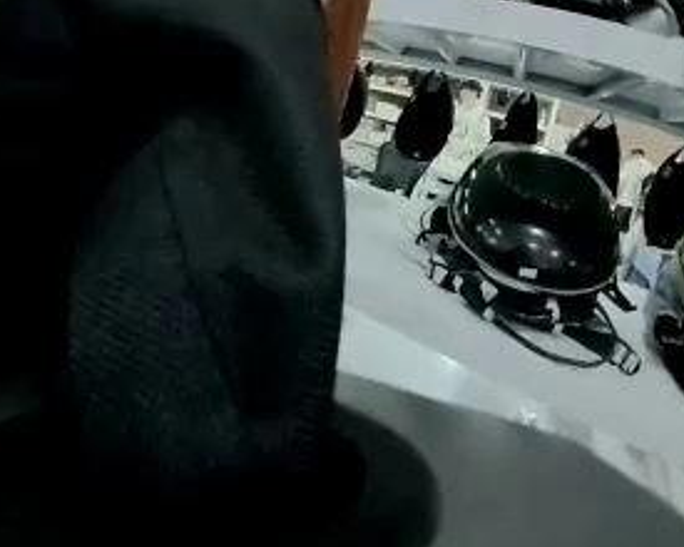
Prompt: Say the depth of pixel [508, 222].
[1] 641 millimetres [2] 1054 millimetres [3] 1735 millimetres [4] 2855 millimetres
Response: 1

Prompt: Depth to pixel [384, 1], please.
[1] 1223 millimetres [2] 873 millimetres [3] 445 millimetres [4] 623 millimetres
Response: 3

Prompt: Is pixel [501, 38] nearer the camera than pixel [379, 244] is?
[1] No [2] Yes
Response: 2

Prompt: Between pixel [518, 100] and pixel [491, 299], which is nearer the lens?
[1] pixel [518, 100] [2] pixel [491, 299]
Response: 2

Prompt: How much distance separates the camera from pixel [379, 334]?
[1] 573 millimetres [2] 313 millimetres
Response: 1

